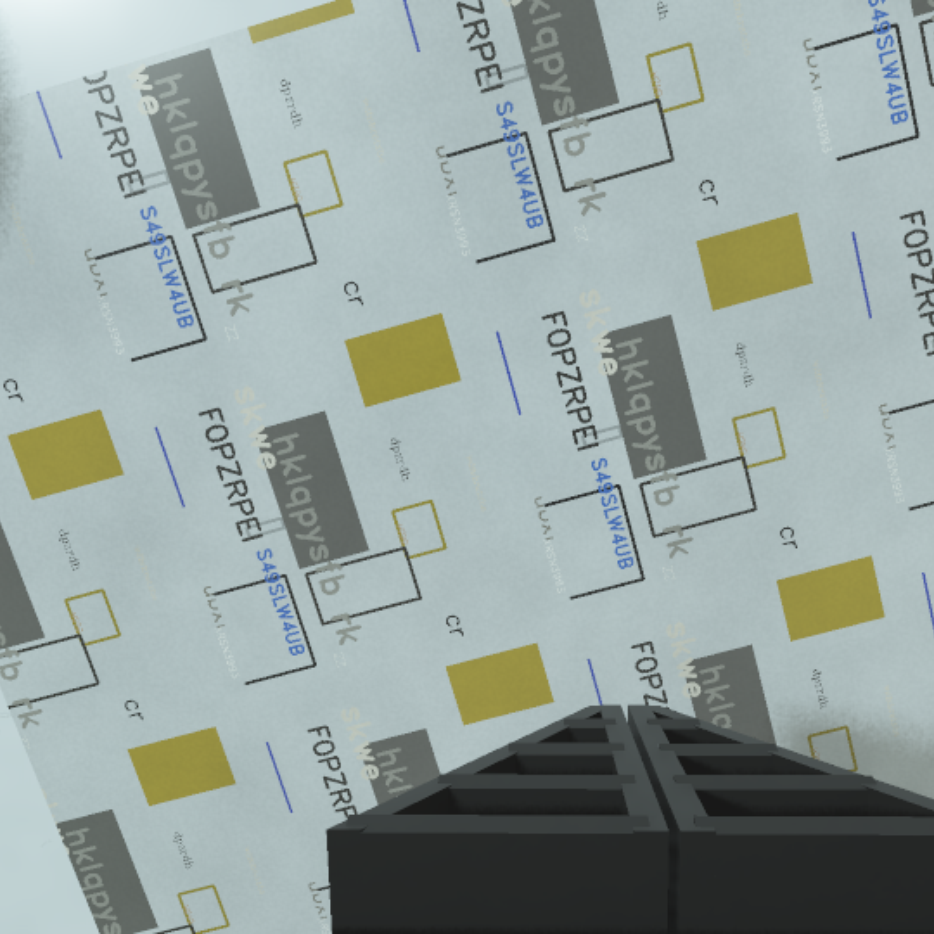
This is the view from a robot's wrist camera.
left/right distance from the fingertips to the sheet of paper seen at (530, 414)

Left: 1.3 cm

Before grasping pixel (303, 583), does the gripper need to go left?

Yes

Looking at this wrist-camera photo, should the end effector go up or down to be pointed right at the sheet of paper seen at (530, 414)?

Up

I need to point straight at pixel (246, 52). How much left/right, how much up/down?

Left: 6.3 cm / up: 9.8 cm

